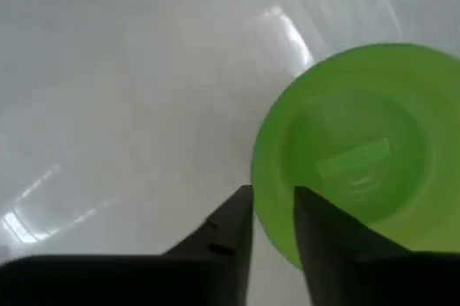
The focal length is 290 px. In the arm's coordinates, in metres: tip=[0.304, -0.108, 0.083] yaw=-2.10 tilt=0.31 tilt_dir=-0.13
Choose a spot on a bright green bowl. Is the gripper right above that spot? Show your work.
Bright green bowl: pixel (382, 141)
Going straight down, the gripper lands at: (273, 166)
Offset right in the image ≈ 0.066 m
Offset up in the image ≈ 0.019 m
Image right, in the arm's axes = (cos(yaw), sin(yaw)) = (cos(-2.10), sin(-2.10)) = (-0.505, -0.863)
Image up, in the arm's axes = (-sin(yaw), cos(yaw)) = (0.863, -0.505)
Move = offset right × image right + offset up × image up = 0.066 × (-0.505, -0.863) + 0.019 × (0.863, -0.505) = (-0.017, -0.067) m
Target = tip + move = (0.304, -0.108) + (-0.017, -0.067) = (0.287, -0.175) m
Length of the move = √((-0.017)² + (-0.067)²) = 0.069 m
Lined up (within 0.02 m)? 0.069 ≥ 0.02, so no
